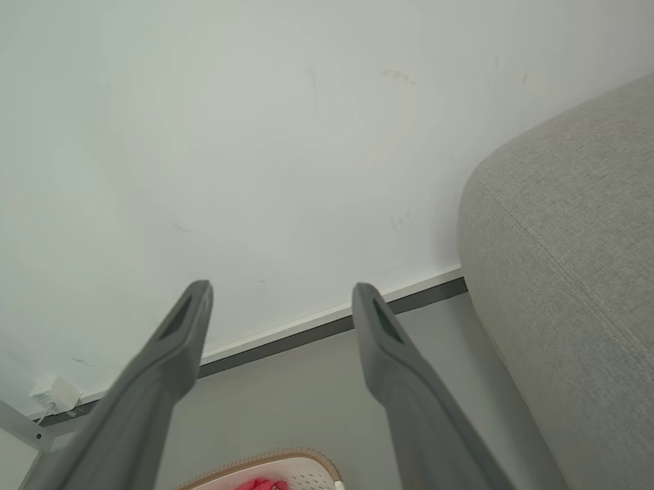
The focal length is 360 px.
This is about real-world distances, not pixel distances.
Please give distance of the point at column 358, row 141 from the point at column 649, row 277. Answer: About 40.8 cm.
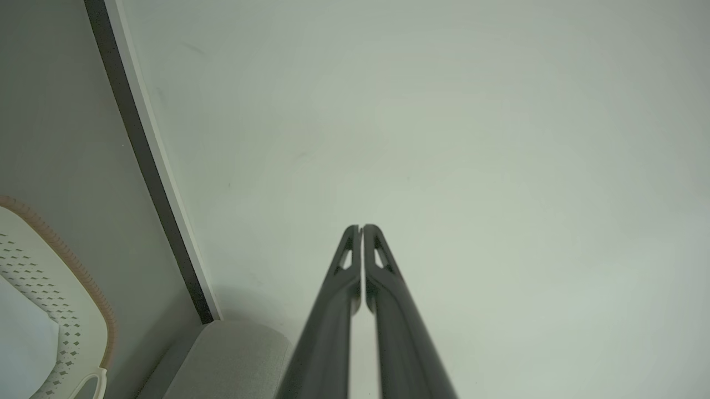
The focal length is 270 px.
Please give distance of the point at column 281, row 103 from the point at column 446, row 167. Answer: About 37.9 cm.
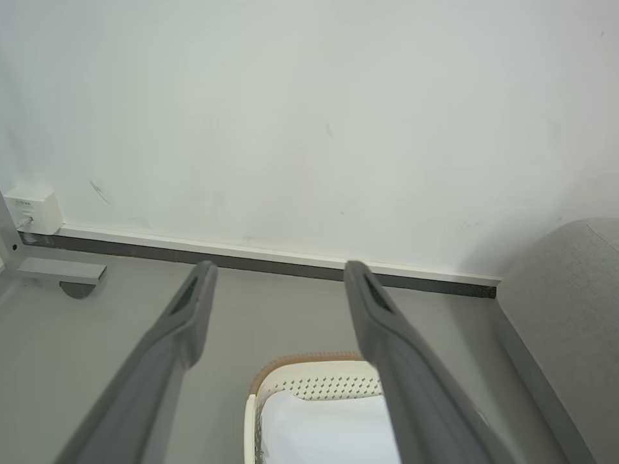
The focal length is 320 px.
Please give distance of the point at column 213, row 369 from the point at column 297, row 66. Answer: About 55.9 cm.
